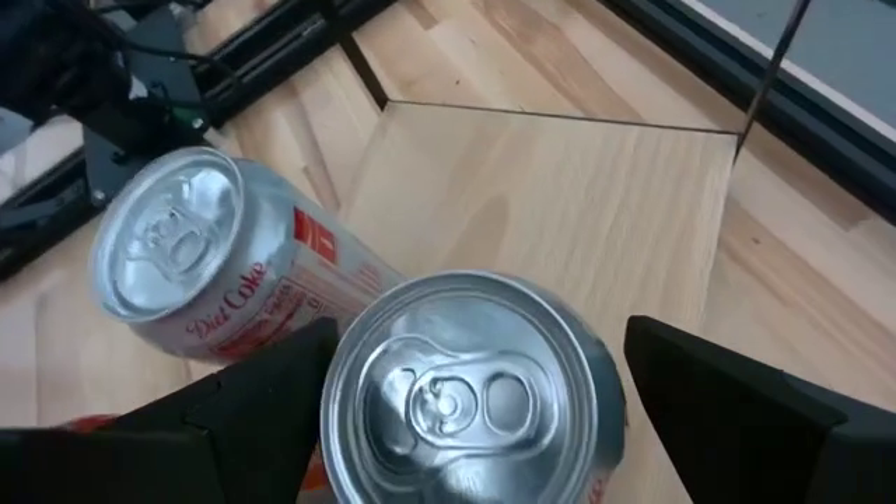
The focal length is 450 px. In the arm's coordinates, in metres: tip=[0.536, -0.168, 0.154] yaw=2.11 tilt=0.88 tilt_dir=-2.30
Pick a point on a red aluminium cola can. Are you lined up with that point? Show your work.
Red aluminium cola can: pixel (469, 399)
Going straight down, the gripper lands at: (488, 331)
Gap right in the image: about 0.001 m
Gap up in the image: about -0.018 m
Image right, in the arm's axes = (cos(yaw), sin(yaw)) = (cos(2.11), sin(2.11)) = (-0.513, 0.858)
Image up, in the arm's axes = (-sin(yaw), cos(yaw)) = (-0.858, -0.513)
Move = gap right * image right + gap up * image up = 0.001 * (-0.513, 0.858) + (-0.018) * (-0.858, -0.513) = (0.015, 0.010) m
Goal = tip + move = (0.536, -0.168) + (0.015, 0.010) = (0.551, -0.158) m
Length of the move = sqrt(0.015^2 + 0.010^2) = 0.018 m
Lined up (within 0.02 m)? 0.018 < 0.02, so yes
